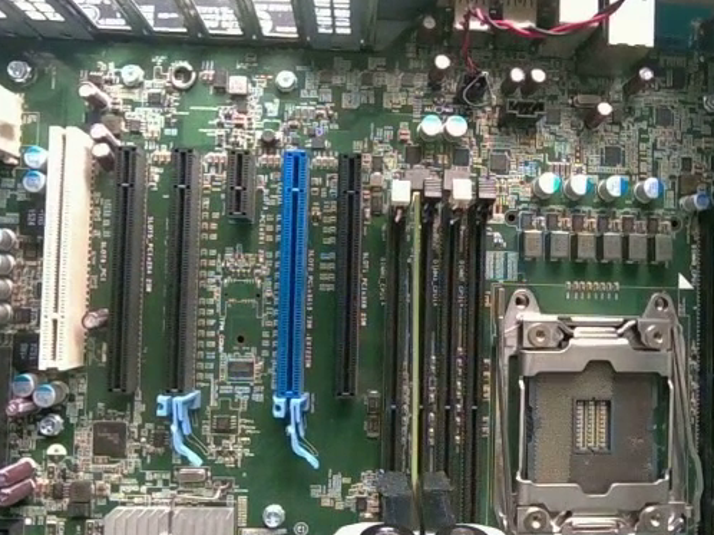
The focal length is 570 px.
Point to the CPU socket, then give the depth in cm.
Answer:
(591, 423), 21.4 cm

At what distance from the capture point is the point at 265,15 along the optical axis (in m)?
0.20

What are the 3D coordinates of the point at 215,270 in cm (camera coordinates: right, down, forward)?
(-5.3, 0.1, 21.8)

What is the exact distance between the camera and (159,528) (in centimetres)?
20.5

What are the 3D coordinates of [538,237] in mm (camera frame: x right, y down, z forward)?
(70, -12, 214)

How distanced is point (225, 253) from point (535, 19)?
0.479 ft

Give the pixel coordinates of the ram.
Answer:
(415, 344)

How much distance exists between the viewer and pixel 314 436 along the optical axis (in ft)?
0.70

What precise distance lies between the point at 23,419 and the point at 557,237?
21.2cm

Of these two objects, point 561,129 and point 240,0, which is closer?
point 240,0

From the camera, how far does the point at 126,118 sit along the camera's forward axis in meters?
0.22

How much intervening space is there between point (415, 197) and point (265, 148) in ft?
0.20

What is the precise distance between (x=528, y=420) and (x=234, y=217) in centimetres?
13.5

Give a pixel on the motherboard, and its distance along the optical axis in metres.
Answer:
(617, 116), 0.222 metres

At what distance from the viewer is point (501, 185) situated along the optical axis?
0.723ft

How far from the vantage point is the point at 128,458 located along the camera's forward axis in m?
0.21

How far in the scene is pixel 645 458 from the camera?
212 mm

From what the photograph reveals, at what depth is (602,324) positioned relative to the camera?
0.21m

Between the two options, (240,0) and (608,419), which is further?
(608,419)
